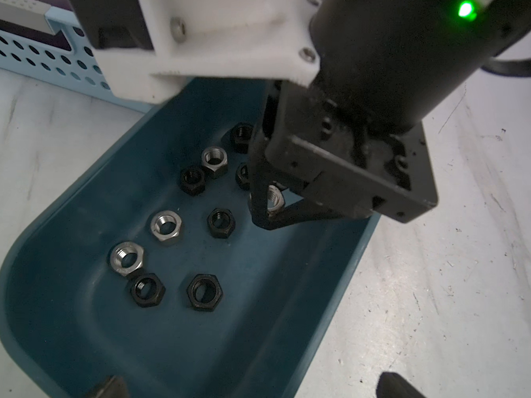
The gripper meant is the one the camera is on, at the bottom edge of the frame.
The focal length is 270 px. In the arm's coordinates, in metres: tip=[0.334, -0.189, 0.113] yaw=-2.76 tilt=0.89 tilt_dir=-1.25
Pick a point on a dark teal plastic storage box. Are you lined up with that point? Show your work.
Dark teal plastic storage box: at (44, 320)
Spot straight below the gripper: (230, 370)
Offset right in the picture: about -0.106 m
Offset up in the picture: about 0.026 m
Picture right, in the arm's axes = (cos(yaw), sin(yaw)) = (cos(-2.76), sin(-2.76)) = (-0.928, -0.372)
Picture up, in the arm's axes = (-sin(yaw), cos(yaw)) = (0.372, -0.928)
Move = offset right * picture right + offset up * picture up = -0.106 * (-0.928, -0.372) + 0.026 * (0.372, -0.928) = (0.108, 0.015) m
Goal = tip + move = (0.334, -0.189) + (0.108, 0.015) = (0.442, -0.174) m
Distance to move = sqrt(0.108^2 + 0.015^2) = 0.109 m
Lined up (within 0.02 m)? 0.109 >= 0.02, so no
